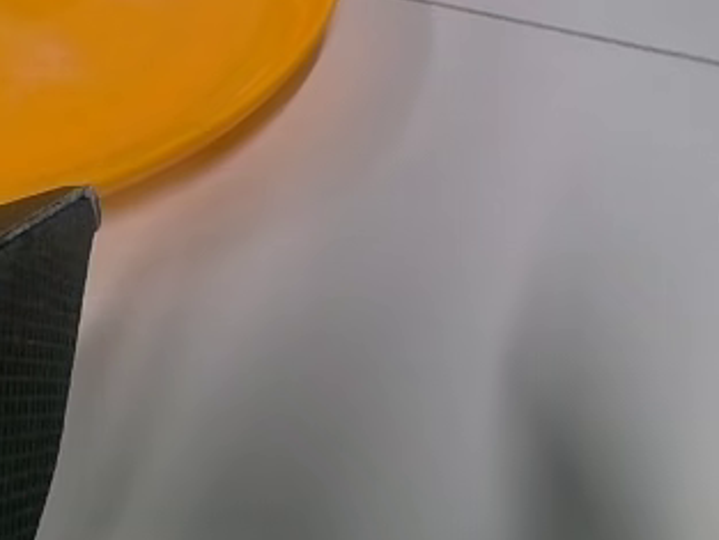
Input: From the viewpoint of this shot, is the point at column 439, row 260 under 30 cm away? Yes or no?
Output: Yes.
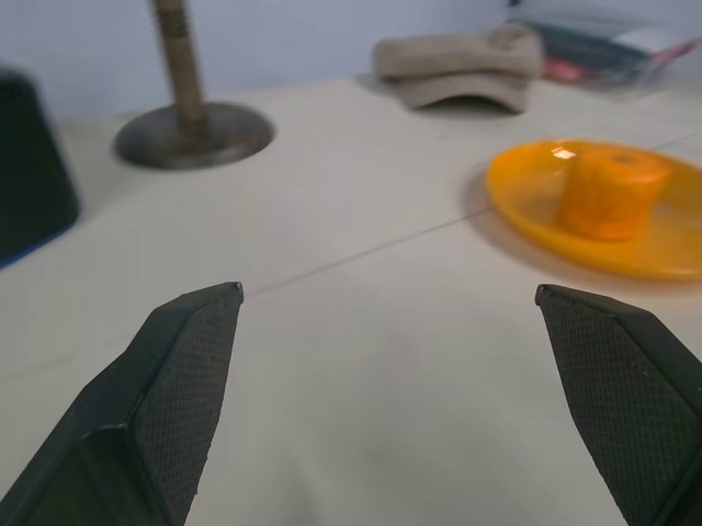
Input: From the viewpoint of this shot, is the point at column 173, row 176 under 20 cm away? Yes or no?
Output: No.
